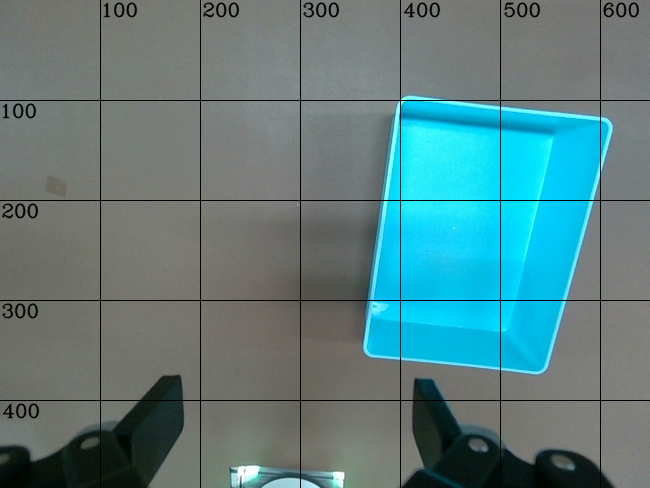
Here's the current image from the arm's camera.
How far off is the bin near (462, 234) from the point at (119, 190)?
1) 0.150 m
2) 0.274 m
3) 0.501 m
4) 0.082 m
3
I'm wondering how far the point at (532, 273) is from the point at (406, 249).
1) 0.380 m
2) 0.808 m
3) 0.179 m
3
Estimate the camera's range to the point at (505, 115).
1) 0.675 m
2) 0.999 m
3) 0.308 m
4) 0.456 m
4
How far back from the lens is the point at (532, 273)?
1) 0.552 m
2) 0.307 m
1
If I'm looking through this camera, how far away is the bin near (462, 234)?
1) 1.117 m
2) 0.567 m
2
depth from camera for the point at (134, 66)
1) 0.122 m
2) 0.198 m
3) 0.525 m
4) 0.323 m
3
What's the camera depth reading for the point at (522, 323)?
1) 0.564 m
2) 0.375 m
1
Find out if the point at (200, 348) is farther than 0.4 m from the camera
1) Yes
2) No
1
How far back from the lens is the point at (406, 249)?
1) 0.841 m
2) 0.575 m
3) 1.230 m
2
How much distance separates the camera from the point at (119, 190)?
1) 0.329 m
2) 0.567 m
2
